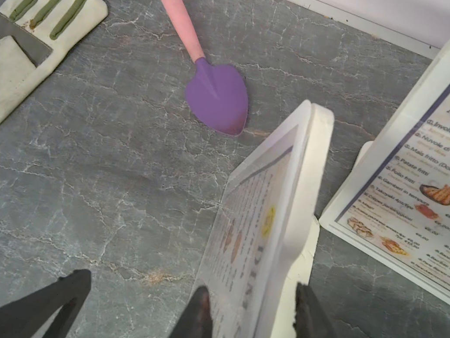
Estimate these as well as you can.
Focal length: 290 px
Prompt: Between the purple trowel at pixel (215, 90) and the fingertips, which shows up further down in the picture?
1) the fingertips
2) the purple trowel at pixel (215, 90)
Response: 1) the fingertips

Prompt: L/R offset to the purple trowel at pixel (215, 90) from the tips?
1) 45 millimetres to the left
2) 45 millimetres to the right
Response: 1) 45 millimetres to the left

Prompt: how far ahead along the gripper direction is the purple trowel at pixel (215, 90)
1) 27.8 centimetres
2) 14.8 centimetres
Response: 1) 27.8 centimetres

